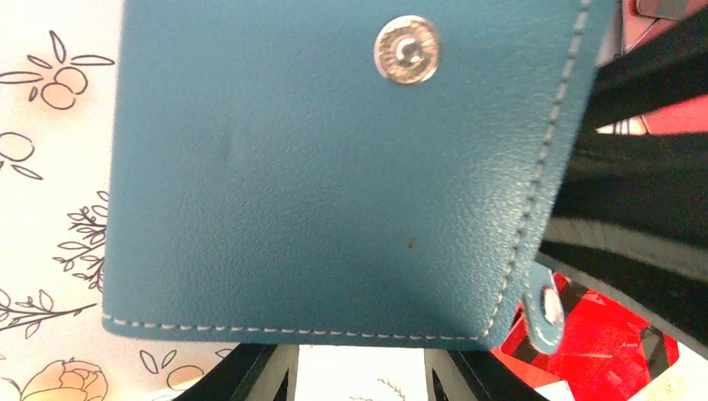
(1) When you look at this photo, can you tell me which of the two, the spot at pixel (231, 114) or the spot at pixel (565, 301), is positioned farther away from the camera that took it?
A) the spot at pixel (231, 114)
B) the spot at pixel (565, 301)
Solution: B
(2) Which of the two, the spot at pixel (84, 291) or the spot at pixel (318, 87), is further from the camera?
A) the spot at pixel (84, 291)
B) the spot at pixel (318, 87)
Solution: A
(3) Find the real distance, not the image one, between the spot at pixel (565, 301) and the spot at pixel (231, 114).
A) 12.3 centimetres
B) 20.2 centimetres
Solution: A
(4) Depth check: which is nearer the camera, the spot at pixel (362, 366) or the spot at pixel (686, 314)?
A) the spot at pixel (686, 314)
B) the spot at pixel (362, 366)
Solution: A
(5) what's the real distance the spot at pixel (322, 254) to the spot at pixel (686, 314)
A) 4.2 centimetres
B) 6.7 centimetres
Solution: B
